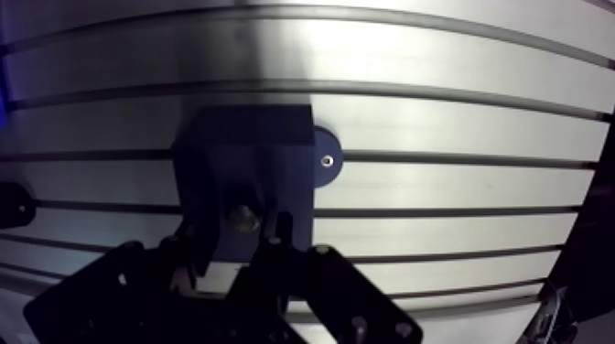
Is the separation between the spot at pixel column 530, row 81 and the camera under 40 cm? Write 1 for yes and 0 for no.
1

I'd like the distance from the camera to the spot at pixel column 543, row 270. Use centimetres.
31.8 cm.

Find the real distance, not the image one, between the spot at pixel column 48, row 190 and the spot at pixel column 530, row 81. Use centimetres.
42.1 cm.

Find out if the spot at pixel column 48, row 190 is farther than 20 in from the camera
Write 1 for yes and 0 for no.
0

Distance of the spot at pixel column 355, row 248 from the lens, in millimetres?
292 mm.

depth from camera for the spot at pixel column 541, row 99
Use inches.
8.9 in.

